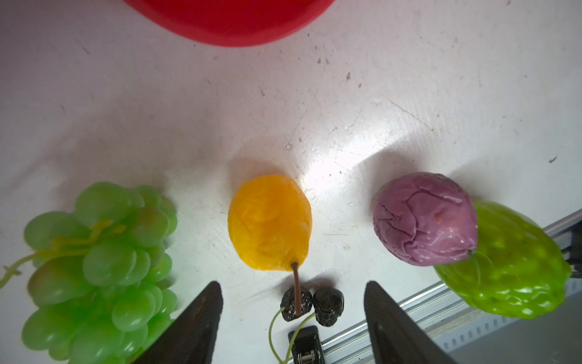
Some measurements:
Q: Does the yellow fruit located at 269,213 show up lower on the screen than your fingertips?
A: No
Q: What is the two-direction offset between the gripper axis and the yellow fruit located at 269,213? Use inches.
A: 0.4 in left, 1.0 in up
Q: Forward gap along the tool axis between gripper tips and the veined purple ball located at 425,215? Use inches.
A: 1.4 in
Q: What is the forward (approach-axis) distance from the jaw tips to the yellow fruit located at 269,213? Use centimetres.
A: 2.8 cm
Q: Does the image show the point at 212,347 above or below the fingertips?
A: Below
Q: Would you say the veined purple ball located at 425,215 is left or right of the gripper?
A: Right
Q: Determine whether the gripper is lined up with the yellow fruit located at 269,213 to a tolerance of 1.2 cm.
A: No
